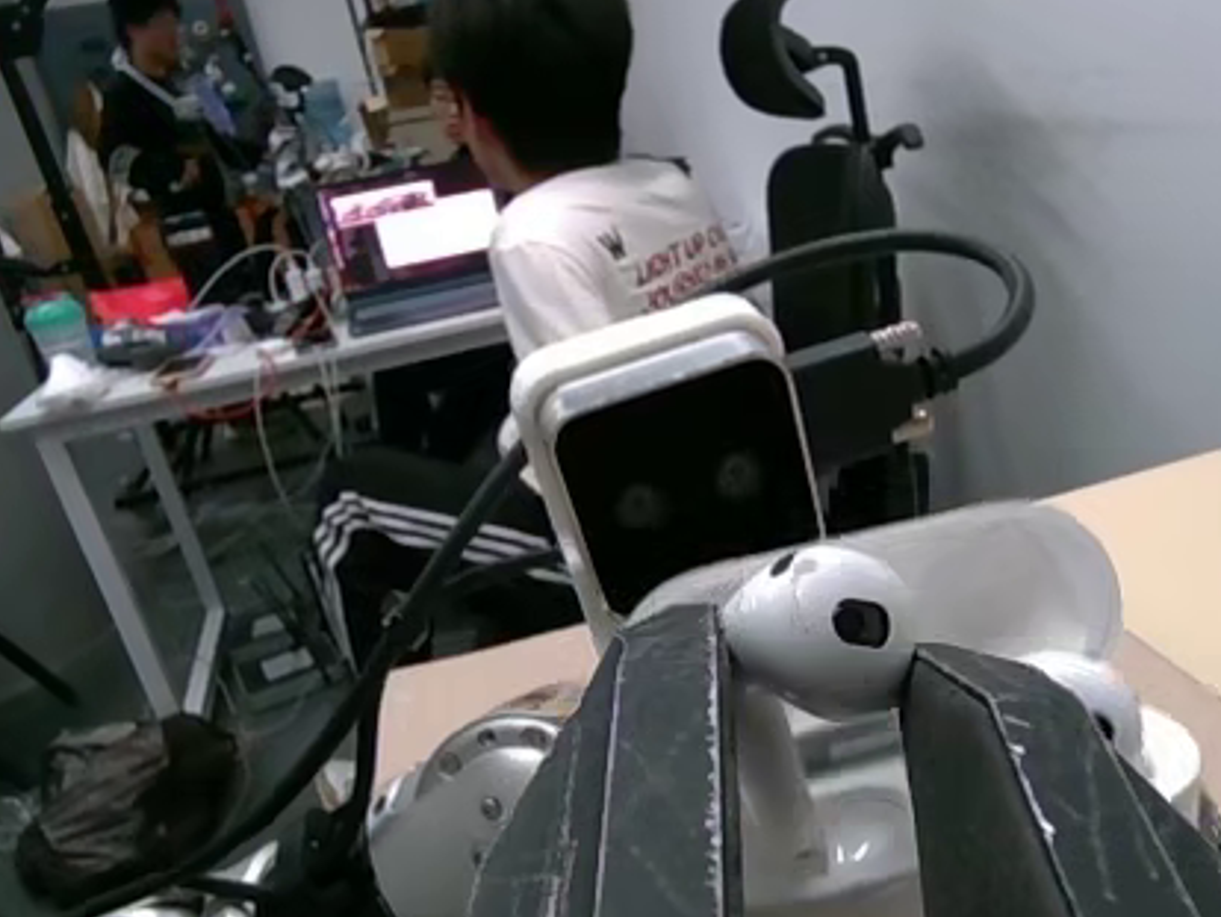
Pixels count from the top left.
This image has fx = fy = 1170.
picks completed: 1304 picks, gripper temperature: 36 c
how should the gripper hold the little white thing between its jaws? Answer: gently, without squeezing too hard
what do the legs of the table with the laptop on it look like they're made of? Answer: they look like they're made of painted metal.
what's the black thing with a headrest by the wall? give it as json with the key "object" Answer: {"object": "office chair"}
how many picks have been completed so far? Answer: 1304 picks have been completed so far.
open gripper how much for the earbud located at <812, 623> (centimetres)? Answer: My estimate is 1.6 centimeters.
How far away from the viewer does the earbud located at <812, 623> sit (centimetres)? Answer: The camera is 9.6 centimeters from the earbud located at <812, 623>.
